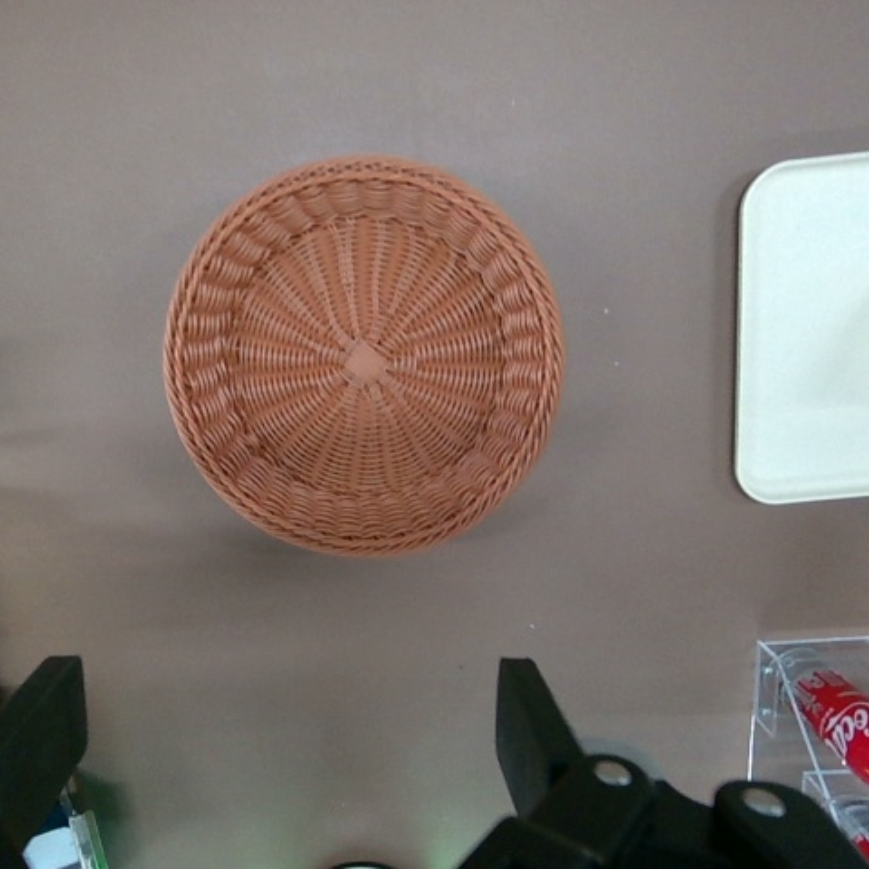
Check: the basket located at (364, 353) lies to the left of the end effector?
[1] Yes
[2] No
[2] No
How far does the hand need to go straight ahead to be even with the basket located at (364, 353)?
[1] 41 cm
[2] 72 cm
[1] 41 cm
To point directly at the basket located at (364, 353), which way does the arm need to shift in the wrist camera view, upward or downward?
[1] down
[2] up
[2] up
